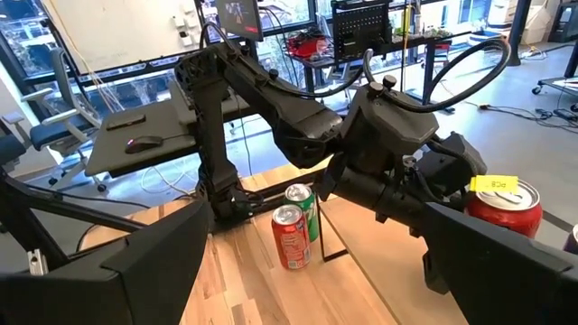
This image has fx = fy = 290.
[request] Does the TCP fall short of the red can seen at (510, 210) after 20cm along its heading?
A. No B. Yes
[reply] A
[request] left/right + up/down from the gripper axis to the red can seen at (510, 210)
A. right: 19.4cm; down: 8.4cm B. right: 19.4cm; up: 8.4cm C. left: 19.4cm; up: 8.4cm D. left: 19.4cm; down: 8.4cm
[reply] A
